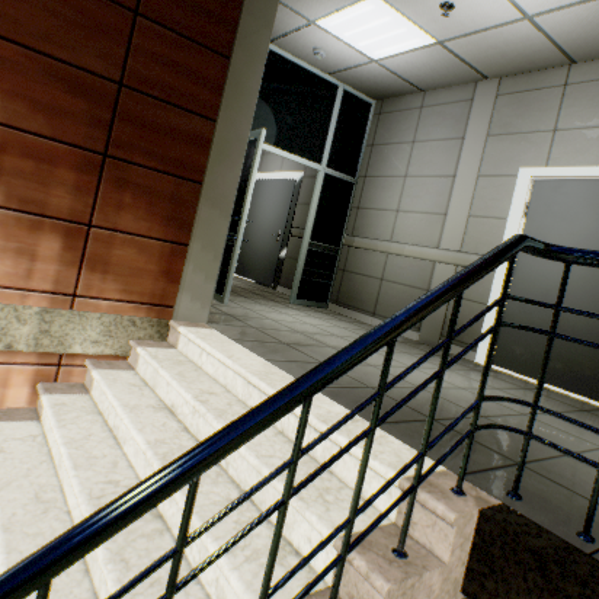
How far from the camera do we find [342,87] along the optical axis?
21.4 ft

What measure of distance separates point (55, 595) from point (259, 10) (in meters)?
3.85

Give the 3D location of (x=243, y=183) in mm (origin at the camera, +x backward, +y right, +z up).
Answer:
(-5195, -628, 1327)

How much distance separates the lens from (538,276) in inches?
185

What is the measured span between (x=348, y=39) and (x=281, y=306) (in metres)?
3.38

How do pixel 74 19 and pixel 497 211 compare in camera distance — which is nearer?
pixel 74 19

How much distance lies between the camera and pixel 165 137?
134 inches

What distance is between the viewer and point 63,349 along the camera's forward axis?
130 inches

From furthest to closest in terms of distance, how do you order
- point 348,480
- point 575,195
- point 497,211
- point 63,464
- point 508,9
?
1. point 497,211
2. point 575,195
3. point 508,9
4. point 63,464
5. point 348,480

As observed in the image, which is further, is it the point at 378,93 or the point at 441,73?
the point at 378,93

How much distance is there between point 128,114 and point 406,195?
4031mm

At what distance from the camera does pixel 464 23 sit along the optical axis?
4.32 meters

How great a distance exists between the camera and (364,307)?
262 inches

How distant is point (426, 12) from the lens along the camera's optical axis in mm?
4274

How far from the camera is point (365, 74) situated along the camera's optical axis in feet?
19.8

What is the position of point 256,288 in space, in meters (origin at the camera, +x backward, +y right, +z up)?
(-7.96, -0.72, 0.22)

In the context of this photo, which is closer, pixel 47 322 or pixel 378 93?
pixel 47 322

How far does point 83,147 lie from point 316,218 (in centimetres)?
406

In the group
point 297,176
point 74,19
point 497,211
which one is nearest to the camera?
point 74,19

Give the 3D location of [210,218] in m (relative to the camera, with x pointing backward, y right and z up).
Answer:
(-3.71, -0.71, 0.66)

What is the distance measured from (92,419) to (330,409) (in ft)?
4.97

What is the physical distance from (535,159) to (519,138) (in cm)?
34

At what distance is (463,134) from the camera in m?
5.60
